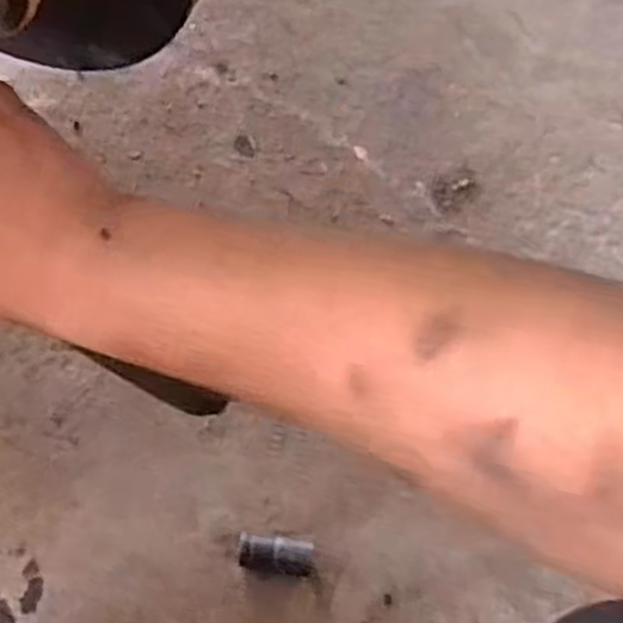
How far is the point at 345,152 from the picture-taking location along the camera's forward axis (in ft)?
2.899

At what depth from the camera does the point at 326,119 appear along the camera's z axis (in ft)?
2.939

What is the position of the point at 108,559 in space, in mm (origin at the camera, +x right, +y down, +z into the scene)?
(-172, 209, 689)

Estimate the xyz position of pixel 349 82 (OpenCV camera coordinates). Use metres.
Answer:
(0.038, -0.244, 0.917)

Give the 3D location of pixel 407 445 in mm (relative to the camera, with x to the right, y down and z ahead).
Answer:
(27, 38, 239)

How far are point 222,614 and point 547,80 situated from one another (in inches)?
25.85

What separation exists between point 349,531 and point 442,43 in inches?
21.82

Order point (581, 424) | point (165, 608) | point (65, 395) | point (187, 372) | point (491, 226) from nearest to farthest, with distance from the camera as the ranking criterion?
point (581, 424)
point (187, 372)
point (165, 608)
point (65, 395)
point (491, 226)

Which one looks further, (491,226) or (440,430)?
(491,226)

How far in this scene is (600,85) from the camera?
3.117 ft

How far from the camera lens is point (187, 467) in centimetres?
72.3

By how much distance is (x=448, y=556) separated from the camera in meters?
0.729

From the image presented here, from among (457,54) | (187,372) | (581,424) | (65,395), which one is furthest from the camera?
(457,54)

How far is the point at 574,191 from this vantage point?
2.882 ft

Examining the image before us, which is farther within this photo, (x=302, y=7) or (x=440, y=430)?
(x=302, y=7)

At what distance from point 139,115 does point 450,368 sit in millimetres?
724

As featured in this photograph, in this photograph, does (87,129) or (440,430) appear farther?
(87,129)

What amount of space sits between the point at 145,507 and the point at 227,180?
0.338 meters

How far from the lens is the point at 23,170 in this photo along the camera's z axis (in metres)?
0.265

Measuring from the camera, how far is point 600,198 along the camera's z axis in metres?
0.876

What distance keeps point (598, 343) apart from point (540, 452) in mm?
32

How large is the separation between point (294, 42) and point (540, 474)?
826 mm

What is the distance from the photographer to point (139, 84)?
0.902m
